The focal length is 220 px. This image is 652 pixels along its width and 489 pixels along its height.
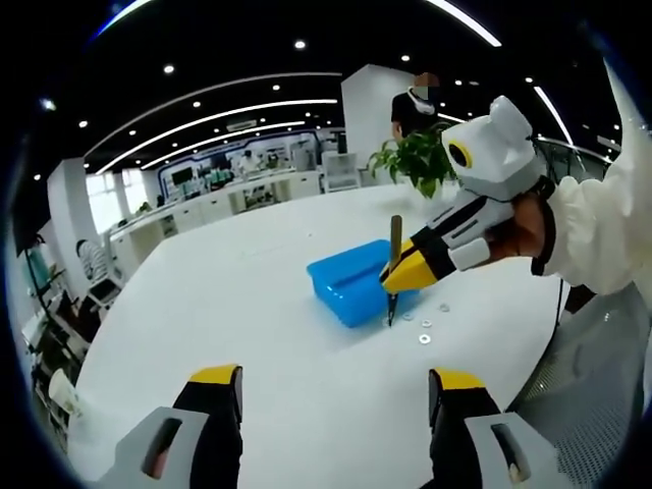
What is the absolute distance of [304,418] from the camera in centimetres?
17.8

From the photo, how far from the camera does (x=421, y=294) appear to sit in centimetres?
33.5

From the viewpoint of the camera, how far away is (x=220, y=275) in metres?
0.453

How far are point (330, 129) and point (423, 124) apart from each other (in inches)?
180.69

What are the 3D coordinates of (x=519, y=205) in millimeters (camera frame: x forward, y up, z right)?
(121, 48, 141)

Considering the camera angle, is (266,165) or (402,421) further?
(266,165)

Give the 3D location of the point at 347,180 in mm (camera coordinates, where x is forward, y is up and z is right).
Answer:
(2731, 1138, 115)

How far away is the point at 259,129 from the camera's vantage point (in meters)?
4.564

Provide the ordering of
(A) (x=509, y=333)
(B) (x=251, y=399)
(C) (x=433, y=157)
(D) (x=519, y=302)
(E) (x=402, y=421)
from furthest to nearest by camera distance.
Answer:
(C) (x=433, y=157), (D) (x=519, y=302), (A) (x=509, y=333), (B) (x=251, y=399), (E) (x=402, y=421)

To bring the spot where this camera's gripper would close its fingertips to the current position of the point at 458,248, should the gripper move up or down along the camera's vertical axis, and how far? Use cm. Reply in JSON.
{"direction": "up", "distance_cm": 7.2}

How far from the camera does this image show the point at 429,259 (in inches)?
6.31

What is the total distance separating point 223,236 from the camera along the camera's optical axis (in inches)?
27.94

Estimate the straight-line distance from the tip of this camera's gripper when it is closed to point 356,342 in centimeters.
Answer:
15.6

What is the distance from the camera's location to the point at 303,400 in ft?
0.646

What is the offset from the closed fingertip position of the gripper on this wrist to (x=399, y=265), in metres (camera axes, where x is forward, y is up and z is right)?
(0.065, 0.059, 0.049)

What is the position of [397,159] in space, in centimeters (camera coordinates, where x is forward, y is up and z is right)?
(68.6, 38.1, 21.0)

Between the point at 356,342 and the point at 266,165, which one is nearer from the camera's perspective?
the point at 356,342

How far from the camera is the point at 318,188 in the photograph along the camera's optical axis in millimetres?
2630

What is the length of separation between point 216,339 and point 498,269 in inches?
21.42

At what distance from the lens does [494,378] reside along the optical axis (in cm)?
17.8

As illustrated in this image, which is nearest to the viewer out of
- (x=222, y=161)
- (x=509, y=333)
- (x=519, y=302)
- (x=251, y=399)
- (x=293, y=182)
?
(x=251, y=399)

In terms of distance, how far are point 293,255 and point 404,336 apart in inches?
13.12

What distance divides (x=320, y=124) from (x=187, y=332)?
6064 mm

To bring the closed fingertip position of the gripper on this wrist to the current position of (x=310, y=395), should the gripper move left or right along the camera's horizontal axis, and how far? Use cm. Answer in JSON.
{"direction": "left", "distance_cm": 3.5}

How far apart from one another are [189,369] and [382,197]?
0.975m

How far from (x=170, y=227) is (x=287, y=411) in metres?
4.141
